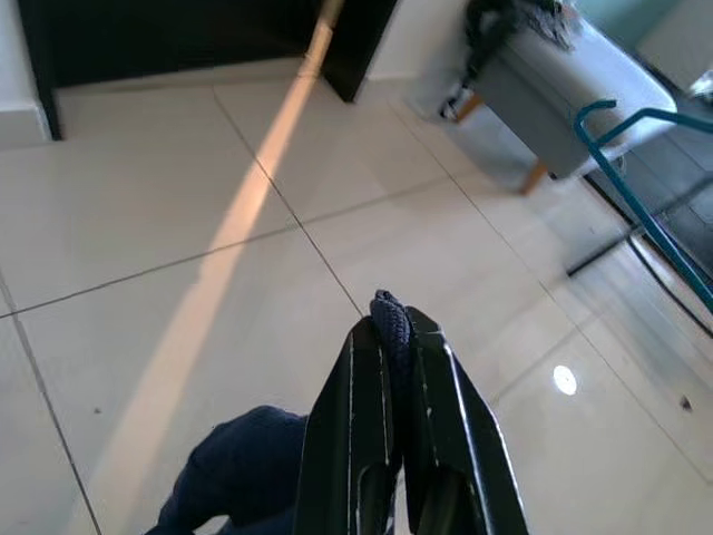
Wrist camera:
The depth of the spot at pixel <60, 305> is 747 millimetres.
The depth of the spot at pixel <312, 215> is 1054 millimetres.
The depth of the spot at pixel <129, 486> is 648 millimetres.
The depth of the spot at pixel <22, 99> is 787 millimetres.
The depth of the spot at pixel <286, 180> is 1077 millimetres.
The depth of the spot at pixel <289, 344> is 869 millimetres.
The z-distance from the camera to the spot at pixel <381, 429> is 70 millimetres.
